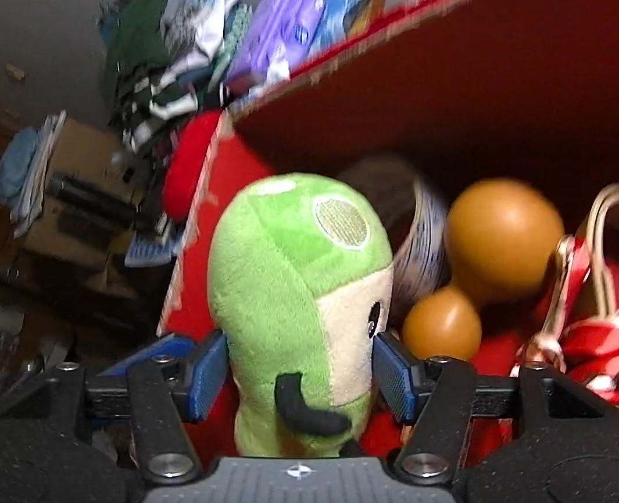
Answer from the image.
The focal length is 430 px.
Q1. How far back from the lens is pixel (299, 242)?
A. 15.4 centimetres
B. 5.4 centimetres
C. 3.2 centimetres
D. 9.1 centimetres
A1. A

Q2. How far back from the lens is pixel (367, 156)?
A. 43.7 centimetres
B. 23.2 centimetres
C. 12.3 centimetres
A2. B

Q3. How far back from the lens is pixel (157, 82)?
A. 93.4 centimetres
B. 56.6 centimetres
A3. B

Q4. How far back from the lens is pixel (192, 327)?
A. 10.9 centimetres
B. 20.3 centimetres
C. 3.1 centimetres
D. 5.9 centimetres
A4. B

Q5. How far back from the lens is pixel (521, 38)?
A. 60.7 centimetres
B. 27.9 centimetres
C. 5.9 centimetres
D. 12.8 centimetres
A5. D

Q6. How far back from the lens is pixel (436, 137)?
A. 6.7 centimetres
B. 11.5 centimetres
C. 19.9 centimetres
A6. C

